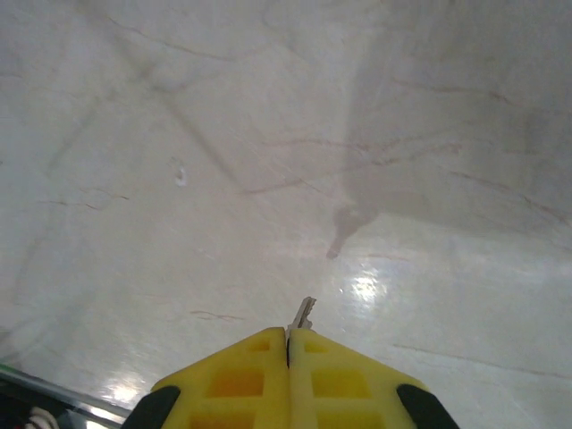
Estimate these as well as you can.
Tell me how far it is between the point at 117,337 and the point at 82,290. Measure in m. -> 0.037
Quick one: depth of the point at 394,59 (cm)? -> 10.5
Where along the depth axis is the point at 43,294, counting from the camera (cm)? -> 23.8
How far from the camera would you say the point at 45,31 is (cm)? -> 15.9
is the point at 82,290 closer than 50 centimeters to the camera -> yes
